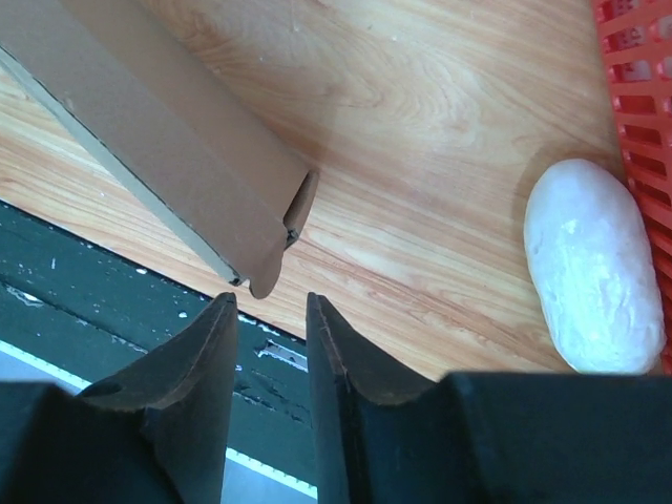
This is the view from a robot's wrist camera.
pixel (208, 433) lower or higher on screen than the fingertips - lower
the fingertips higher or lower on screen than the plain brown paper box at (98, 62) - lower
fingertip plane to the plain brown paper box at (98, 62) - 6cm
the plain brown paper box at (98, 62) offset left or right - left: 5cm
